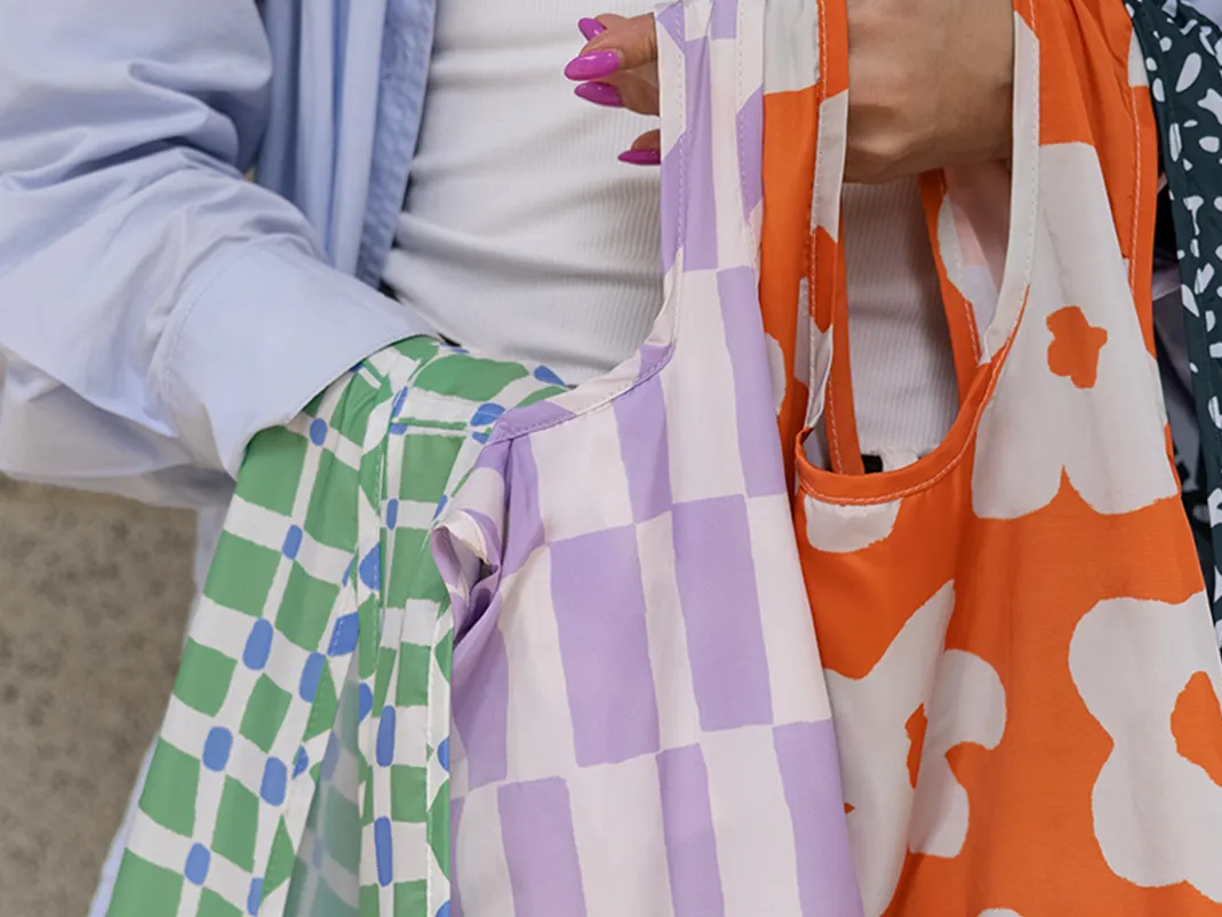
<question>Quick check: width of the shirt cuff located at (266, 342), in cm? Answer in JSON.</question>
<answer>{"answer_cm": 7.2}</answer>
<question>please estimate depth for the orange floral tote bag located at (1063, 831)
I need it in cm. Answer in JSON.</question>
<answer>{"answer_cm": 91.5}</answer>
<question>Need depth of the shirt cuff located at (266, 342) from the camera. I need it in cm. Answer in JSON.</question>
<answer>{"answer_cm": 93.8}</answer>
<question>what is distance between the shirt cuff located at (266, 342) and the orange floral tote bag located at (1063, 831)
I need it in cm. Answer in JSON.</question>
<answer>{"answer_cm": 28.4}</answer>
